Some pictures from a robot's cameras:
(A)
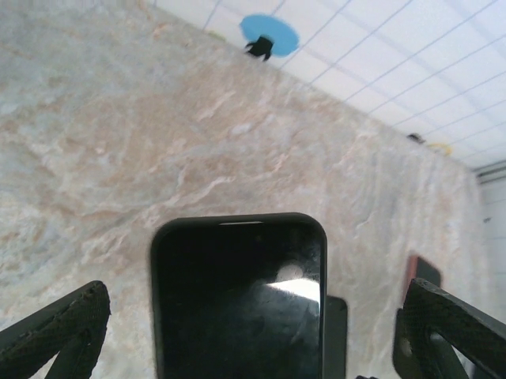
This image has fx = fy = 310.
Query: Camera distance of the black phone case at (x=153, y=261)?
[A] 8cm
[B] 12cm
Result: [B] 12cm
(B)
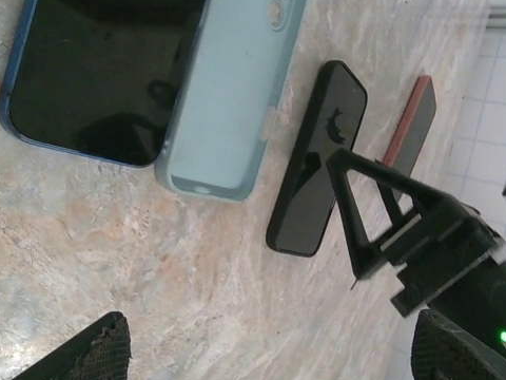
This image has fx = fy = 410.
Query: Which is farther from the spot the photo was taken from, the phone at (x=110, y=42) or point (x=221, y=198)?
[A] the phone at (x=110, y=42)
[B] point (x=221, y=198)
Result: [B] point (x=221, y=198)
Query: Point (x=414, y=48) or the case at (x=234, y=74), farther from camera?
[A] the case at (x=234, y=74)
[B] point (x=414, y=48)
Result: [B] point (x=414, y=48)
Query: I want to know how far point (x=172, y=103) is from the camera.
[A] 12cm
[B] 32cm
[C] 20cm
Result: [C] 20cm
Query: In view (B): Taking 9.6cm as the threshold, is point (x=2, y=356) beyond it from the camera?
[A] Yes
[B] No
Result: [A] Yes
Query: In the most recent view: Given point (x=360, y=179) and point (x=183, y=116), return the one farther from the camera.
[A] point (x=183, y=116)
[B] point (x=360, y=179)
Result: [B] point (x=360, y=179)
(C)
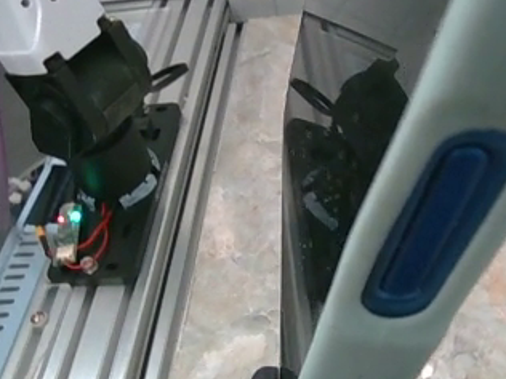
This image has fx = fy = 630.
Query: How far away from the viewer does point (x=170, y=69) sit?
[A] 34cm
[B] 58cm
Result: [B] 58cm
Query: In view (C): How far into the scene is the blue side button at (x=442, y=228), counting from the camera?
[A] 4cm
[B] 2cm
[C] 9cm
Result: [A] 4cm
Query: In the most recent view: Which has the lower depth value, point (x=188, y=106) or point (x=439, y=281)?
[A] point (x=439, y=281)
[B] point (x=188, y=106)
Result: [A] point (x=439, y=281)
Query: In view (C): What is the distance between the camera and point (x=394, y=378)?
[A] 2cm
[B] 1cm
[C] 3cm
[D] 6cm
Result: [D] 6cm
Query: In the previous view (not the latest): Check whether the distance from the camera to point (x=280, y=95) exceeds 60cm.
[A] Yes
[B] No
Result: [B] No
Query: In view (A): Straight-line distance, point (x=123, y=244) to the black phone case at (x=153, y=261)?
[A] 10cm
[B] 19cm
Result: [B] 19cm
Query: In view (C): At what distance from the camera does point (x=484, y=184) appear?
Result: 4cm
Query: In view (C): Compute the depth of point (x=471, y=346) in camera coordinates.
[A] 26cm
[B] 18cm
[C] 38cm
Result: [C] 38cm
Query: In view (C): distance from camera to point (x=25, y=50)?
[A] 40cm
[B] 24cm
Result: [A] 40cm
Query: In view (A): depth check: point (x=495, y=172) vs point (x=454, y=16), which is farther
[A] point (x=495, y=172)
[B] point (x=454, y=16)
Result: [A] point (x=495, y=172)
